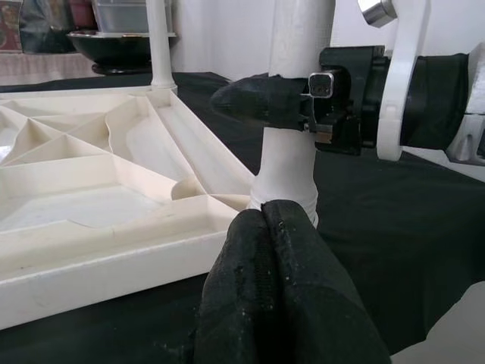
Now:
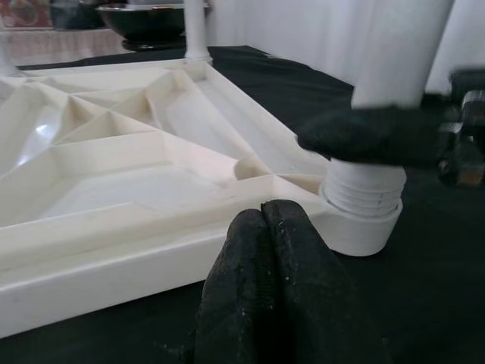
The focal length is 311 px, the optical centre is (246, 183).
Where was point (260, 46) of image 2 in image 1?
[224, 73]
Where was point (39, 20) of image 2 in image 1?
[8, 44]
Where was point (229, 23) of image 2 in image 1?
[197, 51]
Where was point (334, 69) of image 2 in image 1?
hidden
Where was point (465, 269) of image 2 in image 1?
[368, 272]
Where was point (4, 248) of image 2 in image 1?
out of view
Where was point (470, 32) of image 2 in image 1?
hidden
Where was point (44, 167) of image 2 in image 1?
out of view
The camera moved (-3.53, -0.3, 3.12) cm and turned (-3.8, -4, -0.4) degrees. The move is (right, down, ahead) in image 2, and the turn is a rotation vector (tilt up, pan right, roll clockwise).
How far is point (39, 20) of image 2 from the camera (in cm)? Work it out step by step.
In image 1: (8, 44)
Lens distortion: small
Without the rotation = (8, 44) rotated by (3.8, 4, 0.4) degrees = (35, 25)
Shift in y = 25 − 20 = 5 px, too small to triangulate
Depth ≈ 106.2 cm
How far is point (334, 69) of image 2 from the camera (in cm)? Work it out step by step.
In image 1: hidden, so can't triangulate
Depth ≈ 62.6 cm
